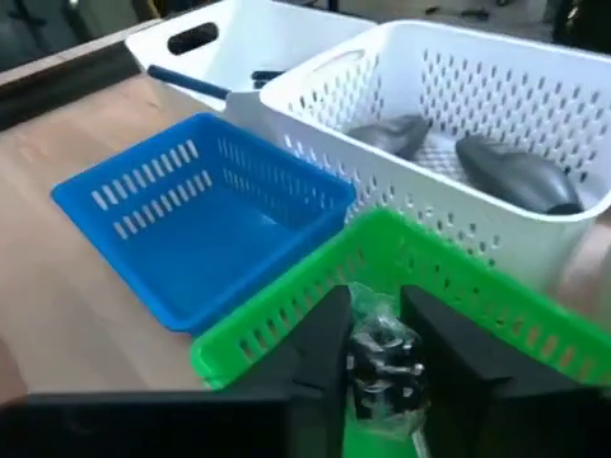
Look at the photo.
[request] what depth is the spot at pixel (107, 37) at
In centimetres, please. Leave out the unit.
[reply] 60.0
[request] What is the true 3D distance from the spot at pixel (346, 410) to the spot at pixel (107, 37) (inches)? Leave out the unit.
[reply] 26.3
